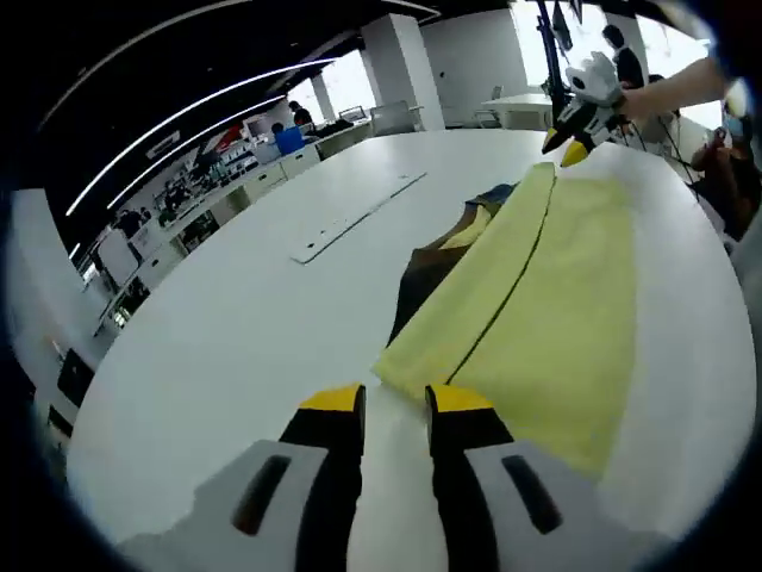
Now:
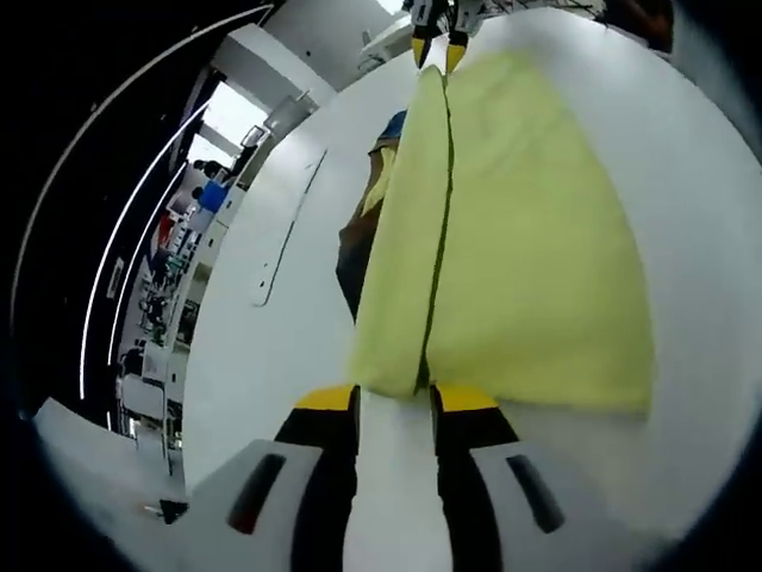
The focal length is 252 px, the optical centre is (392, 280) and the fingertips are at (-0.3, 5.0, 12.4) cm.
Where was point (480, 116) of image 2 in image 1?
[569, 225]
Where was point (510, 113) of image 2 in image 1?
[592, 235]
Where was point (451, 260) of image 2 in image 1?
[502, 322]
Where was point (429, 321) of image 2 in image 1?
[466, 357]
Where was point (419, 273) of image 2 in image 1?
[475, 319]
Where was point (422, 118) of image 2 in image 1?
[521, 201]
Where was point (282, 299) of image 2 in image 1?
[328, 270]
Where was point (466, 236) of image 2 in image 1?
[520, 310]
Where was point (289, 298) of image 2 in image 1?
[337, 274]
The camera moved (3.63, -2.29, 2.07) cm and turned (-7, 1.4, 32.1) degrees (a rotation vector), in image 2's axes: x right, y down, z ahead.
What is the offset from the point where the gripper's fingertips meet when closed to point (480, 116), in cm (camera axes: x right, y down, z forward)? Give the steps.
In image 1: (569, 225)
Lens distortion: too large to triangulate
Depth ≈ 18.0 cm
Right of the camera ≈ 7.9 cm
Down from the camera ≈ -14.7 cm
Offset = (right, down, depth) − fingertips = (7.9, -14.7, 18.0) − (-0.3, 5.0, 12.4) = (8.2, -19.7, 5.6) cm
Would the fingertips close on that exact spot? no
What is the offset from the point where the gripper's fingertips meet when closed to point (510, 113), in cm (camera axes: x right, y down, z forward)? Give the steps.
In image 1: (592, 235)
Lens distortion: too large to triangulate
Depth ≈ 16.1 cm
Right of the camera ≈ 10.0 cm
Down from the camera ≈ -14.1 cm
Offset = (right, down, depth) − fingertips = (10.0, -14.1, 16.1) − (-0.3, 5.0, 12.4) = (10.3, -19.1, 3.7) cm
Would the fingertips close on that exact spot? no
